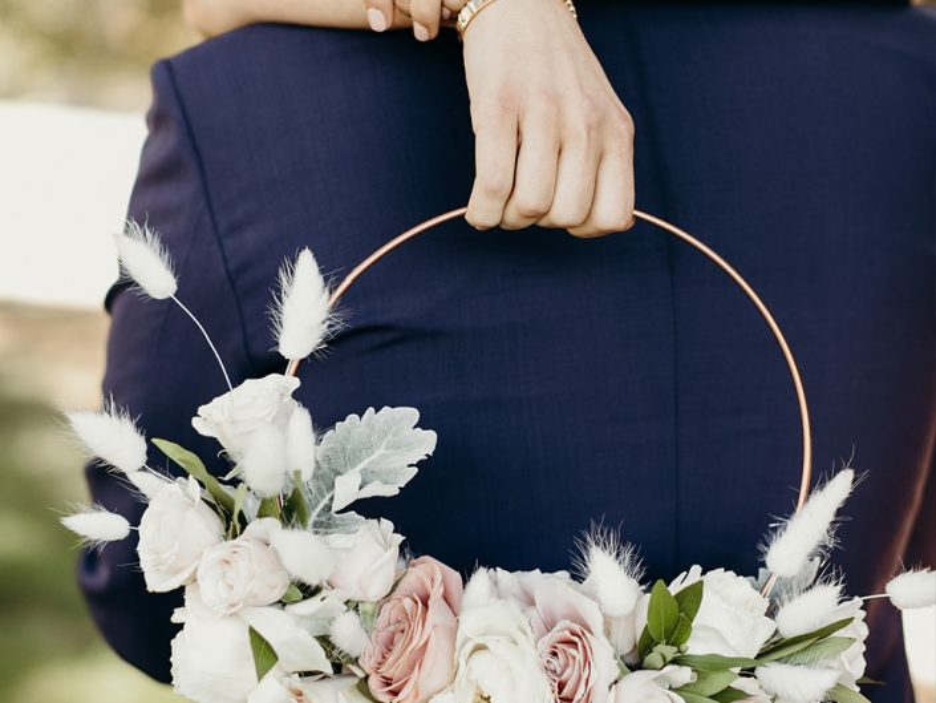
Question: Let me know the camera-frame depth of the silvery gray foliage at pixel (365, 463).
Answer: 802 millimeters

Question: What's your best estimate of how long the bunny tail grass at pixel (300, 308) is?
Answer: 51 millimeters

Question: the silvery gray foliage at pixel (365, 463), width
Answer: 42 millimeters

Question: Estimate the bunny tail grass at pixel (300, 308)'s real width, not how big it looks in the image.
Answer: 26 millimeters

